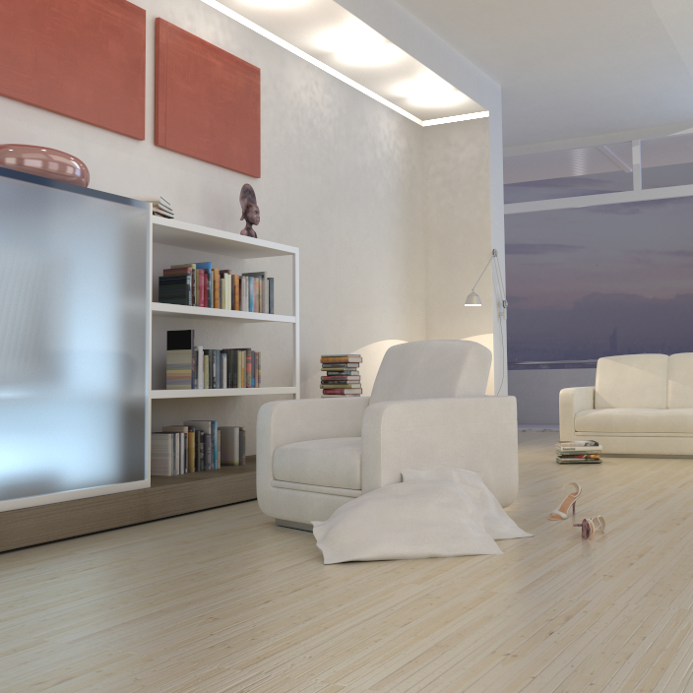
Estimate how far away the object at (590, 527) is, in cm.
366.4
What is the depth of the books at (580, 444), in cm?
679.3
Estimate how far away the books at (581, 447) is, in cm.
679.1
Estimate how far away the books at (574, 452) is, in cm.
678.9
